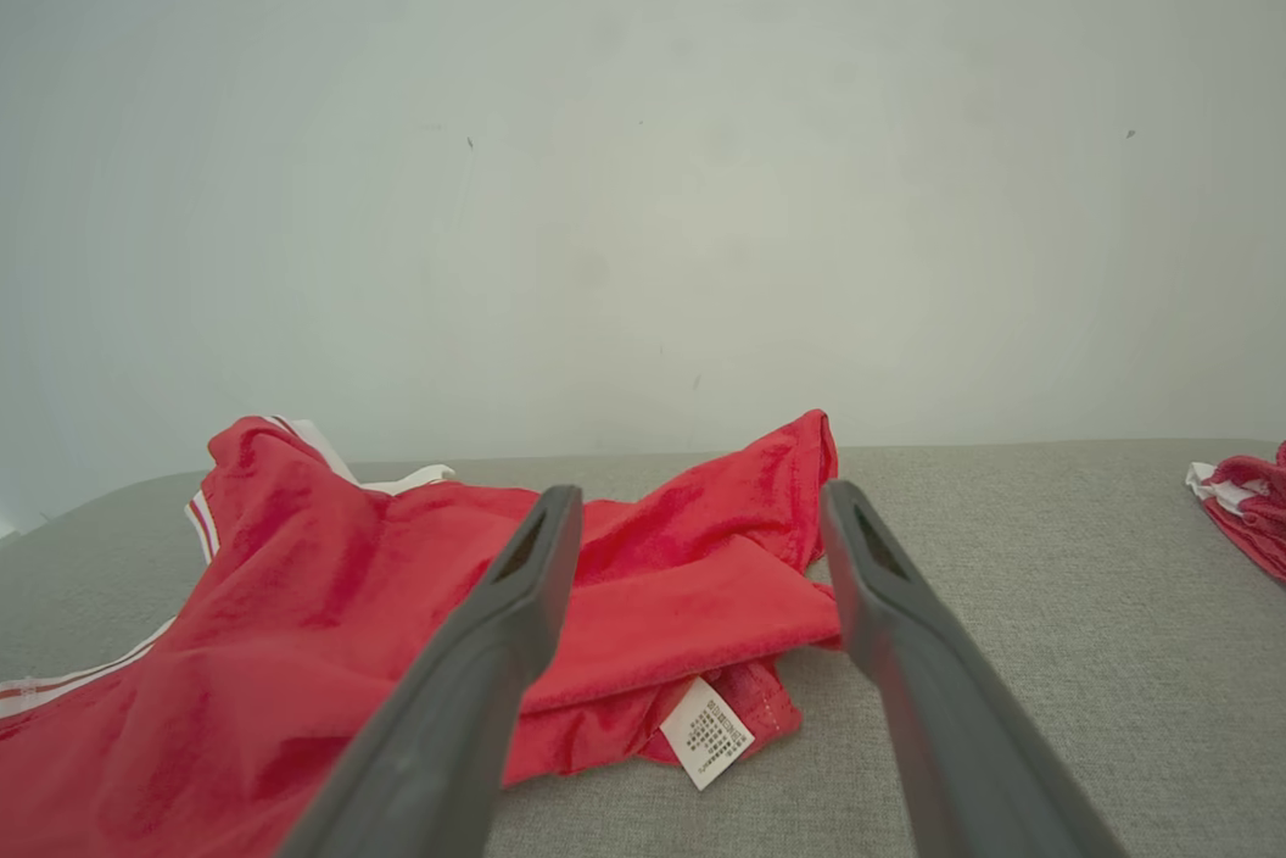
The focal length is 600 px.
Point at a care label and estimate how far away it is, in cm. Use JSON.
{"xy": [706, 733], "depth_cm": 21.6}
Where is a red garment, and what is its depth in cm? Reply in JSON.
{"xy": [155, 763], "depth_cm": 20.4}
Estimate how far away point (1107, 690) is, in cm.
22.9
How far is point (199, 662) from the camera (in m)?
0.218
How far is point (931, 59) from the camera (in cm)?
48.1
